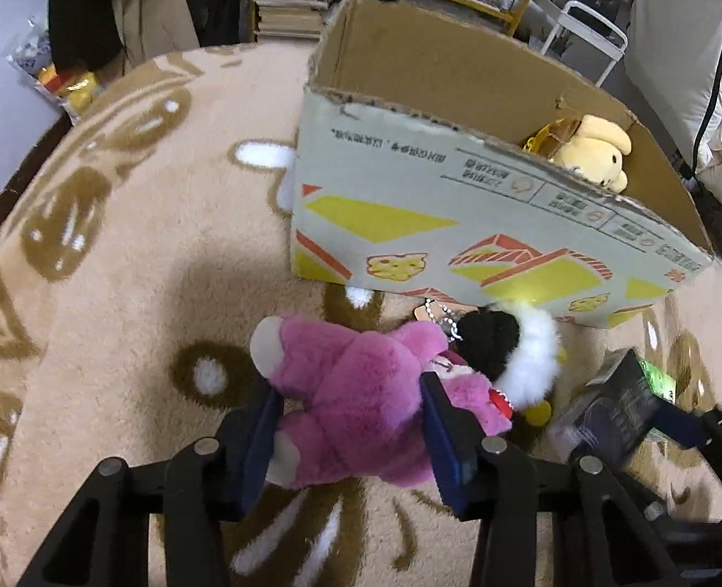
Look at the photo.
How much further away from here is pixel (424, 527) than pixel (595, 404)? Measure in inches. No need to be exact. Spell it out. one inch
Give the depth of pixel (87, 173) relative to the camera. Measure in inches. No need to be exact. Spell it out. seven inches
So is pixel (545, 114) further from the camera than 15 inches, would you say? no
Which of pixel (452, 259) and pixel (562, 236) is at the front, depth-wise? pixel (562, 236)
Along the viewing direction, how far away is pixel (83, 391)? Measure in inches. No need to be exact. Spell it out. five inches
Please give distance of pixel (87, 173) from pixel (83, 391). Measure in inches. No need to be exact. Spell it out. seven inches
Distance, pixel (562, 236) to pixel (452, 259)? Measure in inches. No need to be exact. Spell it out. two inches
